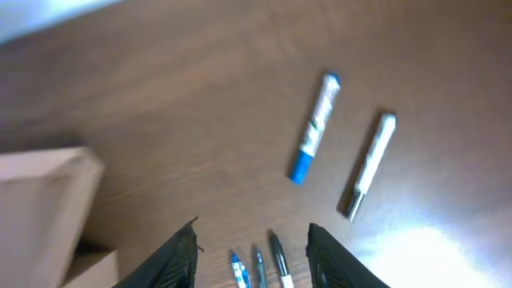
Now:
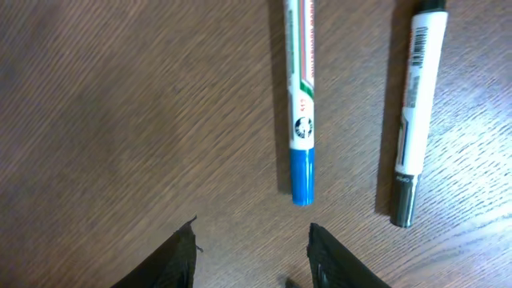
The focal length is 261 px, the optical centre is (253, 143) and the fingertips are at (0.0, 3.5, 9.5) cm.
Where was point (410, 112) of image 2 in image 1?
[369, 159]
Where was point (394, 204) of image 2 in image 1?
[347, 206]
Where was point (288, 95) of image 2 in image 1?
[308, 125]
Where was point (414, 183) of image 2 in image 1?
[360, 197]
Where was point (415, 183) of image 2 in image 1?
[361, 198]
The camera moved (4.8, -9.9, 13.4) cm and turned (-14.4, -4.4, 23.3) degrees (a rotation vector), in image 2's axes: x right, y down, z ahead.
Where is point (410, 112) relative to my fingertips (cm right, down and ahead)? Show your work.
Match in image 1: (369, 159)
Lens distortion: small
Without the rotation = (369, 159) rotated by (14.4, 4.4, -23.3) degrees = (382, 38)
Parallax in y = 38 − 112 = -74 px
Pixels from centre = 38 − 143 = -105 px
Depth = (focal length × move down − pixels from centre × move ahead) / parallax = (261 × (-9.9) − (-105) × 13.4) / (-74) = (-2583.9 − (-1407)) / (-74) = -1176.9 / (-74) = 15.9 cm
Right of the camera = (x − centre x) × depth / focal length = (410 − 253) × 15.9 / 261 = 9.6 cm
Down from the camera = (y − centre y) × depth / focal length = (112 − 143) × 15.9 / 261 = -1.9 cm
Offset = (right, down, depth) − fingertips = (9.6, -1.9, 15.9) − (0.0, 3.5, 9.5) = (9.6, -5.4, 6.4) cm
Is that point where the fingertips would close? no
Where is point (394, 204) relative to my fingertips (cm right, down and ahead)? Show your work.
Match in image 1: (347, 206)
Lens distortion: small
Without the rotation = (347, 206) rotated by (14.4, 4.4, -23.3) degrees = (373, 95)
Parallax in y = 95 − 204 = -109 px
Pixels from centre = 95 − 143 = -48 px
Depth = (focal length × move down − pixels from centre × move ahead) / parallax = (261 × (-9.9) − (-48) × 13.4) / (-109) = (-2583.9 − (-643.2)) / (-109) = -1940.7 / (-109) = 17.8 cm
Right of the camera = (x − centre x) × depth / focal length = (394 − 253) × 17.8 / 261 = 9.6 cm
Down from the camera = (y − centre y) × depth / focal length = (204 − 143) × 17.8 / 261 = 4.2 cm
Offset = (right, down, depth) − fingertips = (9.6, 4.2, 17.8) − (0.0, 3.5, 9.5) = (9.6, 0.7, 8.3) cm
Is that point where the fingertips would close? no
